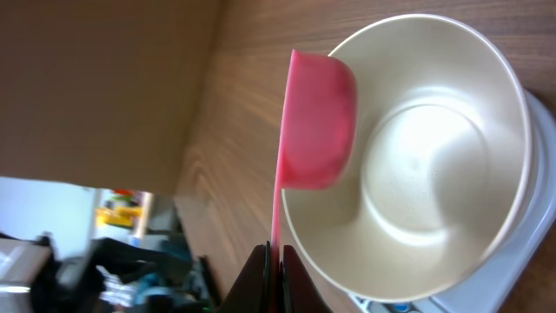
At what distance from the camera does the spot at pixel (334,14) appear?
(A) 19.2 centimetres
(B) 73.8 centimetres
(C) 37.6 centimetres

(C) 37.6 centimetres

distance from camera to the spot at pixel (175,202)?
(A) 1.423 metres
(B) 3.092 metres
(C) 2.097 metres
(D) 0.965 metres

(D) 0.965 metres

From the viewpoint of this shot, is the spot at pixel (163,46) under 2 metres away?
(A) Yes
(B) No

(A) Yes

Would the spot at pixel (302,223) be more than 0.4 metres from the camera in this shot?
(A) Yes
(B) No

(B) No

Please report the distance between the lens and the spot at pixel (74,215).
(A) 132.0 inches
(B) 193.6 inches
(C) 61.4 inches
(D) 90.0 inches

(D) 90.0 inches

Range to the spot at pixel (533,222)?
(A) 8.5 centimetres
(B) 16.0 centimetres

(B) 16.0 centimetres

